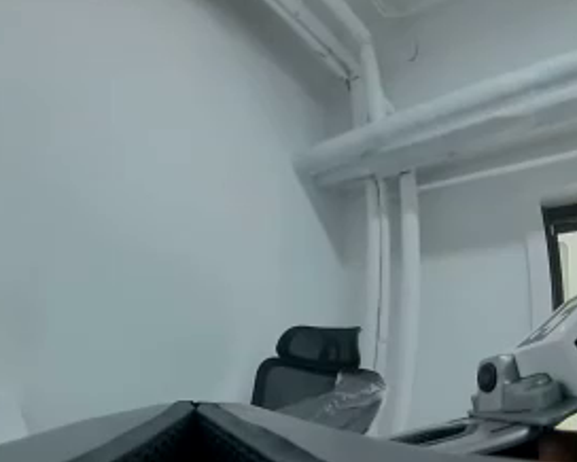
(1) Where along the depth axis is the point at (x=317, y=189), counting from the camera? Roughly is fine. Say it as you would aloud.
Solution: One hundred ninety-eight centimetres.
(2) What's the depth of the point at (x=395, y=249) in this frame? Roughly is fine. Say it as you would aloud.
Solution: One hundred seventy-two centimetres.
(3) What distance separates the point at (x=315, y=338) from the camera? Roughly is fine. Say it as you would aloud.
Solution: One hundred twenty centimetres.
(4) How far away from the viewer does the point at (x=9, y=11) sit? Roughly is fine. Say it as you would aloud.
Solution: Seventy-three centimetres.
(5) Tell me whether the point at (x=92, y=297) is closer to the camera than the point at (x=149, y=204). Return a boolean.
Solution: True
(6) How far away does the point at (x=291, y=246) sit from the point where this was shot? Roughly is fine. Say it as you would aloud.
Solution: One hundred sixty-nine centimetres.
